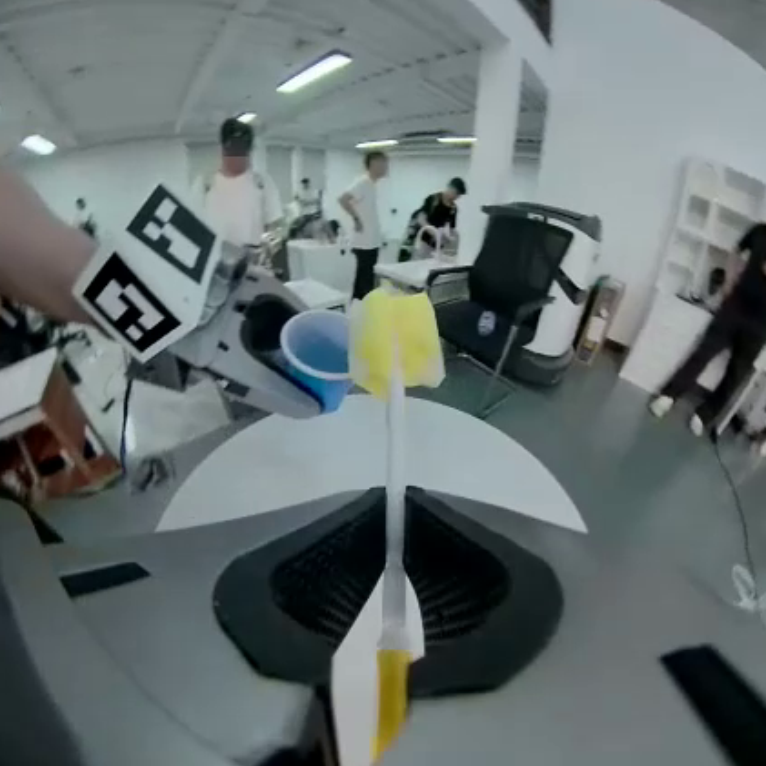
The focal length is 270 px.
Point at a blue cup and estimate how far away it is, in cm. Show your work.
Location: (315, 339)
Edges: (313, 311), (318, 400)
Apparent size = √((318 - 313)² + (400 - 311)²) = 89 px
True size ≈ 7.4 cm
Depth = focal length · true size / apparent size = 270 · 7.4 / 89 = 22.4 cm
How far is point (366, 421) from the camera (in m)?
0.41
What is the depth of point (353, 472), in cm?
33.5
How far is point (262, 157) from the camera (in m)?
4.59
